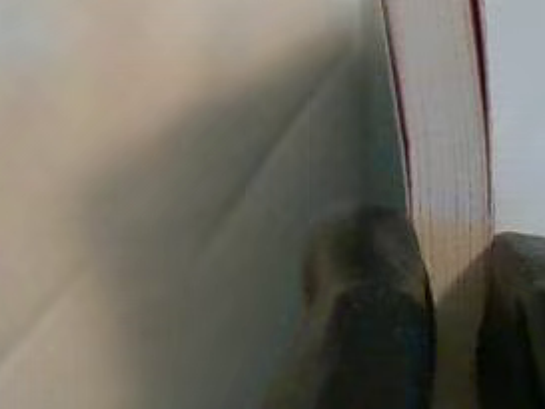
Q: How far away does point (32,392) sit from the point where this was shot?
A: 18.6 cm
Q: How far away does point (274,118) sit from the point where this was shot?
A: 25.1 cm
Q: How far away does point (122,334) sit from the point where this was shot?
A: 19.9 cm
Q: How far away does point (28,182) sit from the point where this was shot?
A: 20.7 cm
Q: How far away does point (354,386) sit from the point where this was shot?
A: 6.4 cm
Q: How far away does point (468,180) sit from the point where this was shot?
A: 8.6 cm
